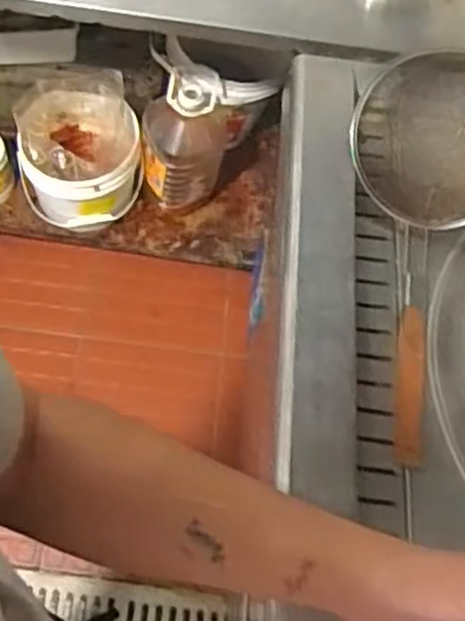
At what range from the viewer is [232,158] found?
5.901ft

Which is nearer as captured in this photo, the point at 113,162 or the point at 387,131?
the point at 387,131

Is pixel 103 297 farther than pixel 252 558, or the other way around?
pixel 103 297

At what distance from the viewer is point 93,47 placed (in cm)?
150.1

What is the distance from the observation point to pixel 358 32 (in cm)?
107.5

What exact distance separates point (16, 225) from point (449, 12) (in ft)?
3.257

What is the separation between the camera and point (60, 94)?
146.7 centimetres

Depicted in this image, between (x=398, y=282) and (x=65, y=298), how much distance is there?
1.023 m

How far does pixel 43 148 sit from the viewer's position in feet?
4.497

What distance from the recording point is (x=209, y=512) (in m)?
0.460

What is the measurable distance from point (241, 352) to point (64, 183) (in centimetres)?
53.2

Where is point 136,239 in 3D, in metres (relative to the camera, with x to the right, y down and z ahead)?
(-0.208, -0.155, 1.588)

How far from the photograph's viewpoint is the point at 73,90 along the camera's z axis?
145.2cm

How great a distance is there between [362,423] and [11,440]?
468 mm

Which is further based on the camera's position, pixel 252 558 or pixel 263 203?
pixel 263 203

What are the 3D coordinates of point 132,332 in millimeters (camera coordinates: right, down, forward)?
(-225, 47, 1668)

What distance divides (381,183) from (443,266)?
0.434 feet

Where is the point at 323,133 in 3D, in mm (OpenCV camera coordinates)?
(115, -223, 921)

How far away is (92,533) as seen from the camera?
18.92 inches

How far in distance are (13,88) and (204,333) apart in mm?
677

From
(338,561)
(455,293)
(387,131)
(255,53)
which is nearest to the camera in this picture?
(338,561)

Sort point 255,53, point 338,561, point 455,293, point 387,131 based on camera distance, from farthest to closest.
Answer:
point 255,53
point 387,131
point 455,293
point 338,561

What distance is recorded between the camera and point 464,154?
3.037 ft
